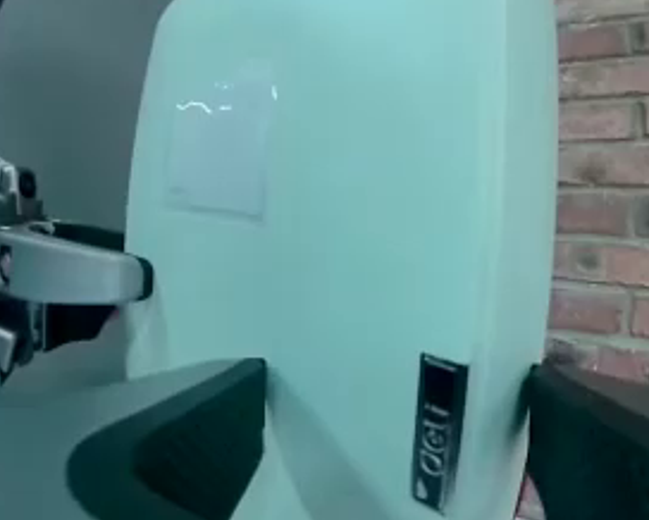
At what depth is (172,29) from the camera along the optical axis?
135mm

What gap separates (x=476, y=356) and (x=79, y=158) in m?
0.605

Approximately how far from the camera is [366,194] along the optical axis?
7.6cm

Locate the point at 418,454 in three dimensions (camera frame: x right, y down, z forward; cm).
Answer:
(1.8, 4.1, 7.2)

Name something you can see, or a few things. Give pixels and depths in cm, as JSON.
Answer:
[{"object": "dark strip label", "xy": [440, 463], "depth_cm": 6.8}, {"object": "box", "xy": [337, 182], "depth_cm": 8.1}, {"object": "pale rectangular label", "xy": [220, 146], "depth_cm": 11.2}]

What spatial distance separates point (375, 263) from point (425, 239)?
13 mm

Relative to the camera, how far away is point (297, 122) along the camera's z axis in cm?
9.0

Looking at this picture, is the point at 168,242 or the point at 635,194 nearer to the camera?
the point at 168,242

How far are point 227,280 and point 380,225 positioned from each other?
0.201ft

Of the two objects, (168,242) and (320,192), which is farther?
(168,242)

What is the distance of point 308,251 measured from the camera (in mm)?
90

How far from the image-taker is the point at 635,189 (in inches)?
12.04

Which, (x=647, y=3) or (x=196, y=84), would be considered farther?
(x=647, y=3)

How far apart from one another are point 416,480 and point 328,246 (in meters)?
0.055

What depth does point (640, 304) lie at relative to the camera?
0.307 meters

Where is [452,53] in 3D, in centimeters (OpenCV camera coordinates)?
(2.4, -4.0, 6.0)

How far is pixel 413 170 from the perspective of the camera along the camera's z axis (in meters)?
0.067

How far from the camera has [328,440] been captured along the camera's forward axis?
3.54 inches
